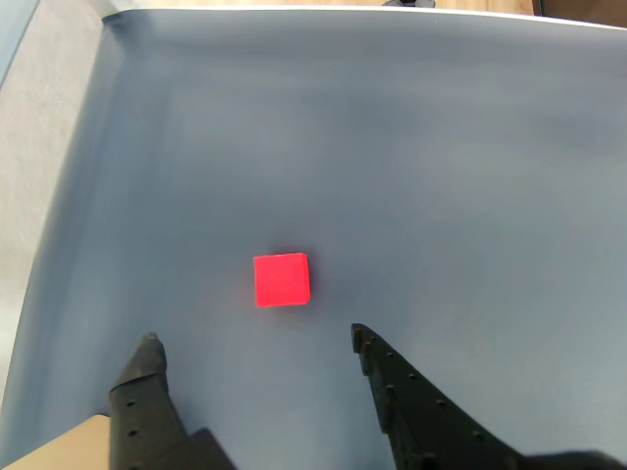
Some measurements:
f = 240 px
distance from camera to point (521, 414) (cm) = 14.9
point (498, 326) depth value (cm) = 15.6
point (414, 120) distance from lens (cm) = 17.6
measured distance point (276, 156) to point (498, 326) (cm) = 18.9
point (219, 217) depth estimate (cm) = 17.4
